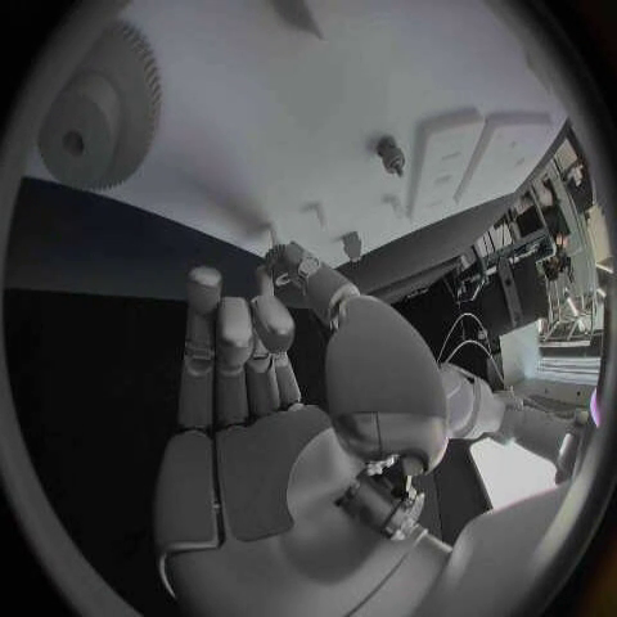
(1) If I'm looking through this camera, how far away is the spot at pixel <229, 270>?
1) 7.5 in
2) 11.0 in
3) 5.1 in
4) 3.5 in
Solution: 1
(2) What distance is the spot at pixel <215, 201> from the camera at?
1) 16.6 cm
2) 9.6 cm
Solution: 2
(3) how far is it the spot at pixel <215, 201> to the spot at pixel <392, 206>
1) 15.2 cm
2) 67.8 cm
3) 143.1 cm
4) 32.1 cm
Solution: 1
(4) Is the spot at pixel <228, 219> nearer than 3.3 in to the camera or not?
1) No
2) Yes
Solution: 1
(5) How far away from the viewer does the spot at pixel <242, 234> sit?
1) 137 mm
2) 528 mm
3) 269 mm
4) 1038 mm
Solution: 1
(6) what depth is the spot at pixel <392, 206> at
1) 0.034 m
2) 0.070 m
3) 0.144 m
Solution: 3
